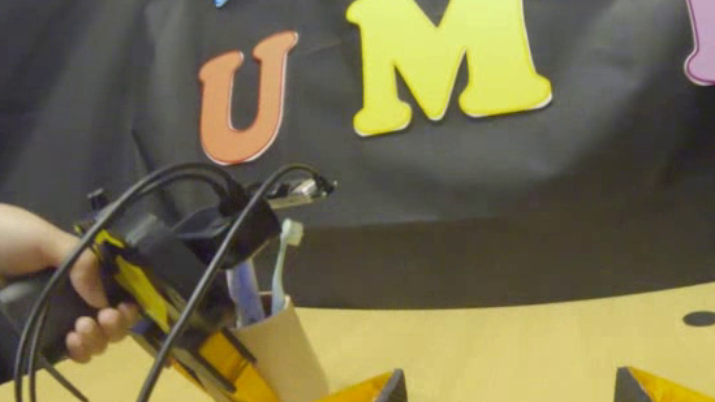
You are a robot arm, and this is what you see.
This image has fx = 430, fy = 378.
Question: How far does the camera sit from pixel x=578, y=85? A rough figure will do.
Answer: 539 millimetres

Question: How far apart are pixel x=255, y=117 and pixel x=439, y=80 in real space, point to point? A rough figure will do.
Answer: 429 millimetres

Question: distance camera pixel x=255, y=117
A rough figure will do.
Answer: 898 millimetres

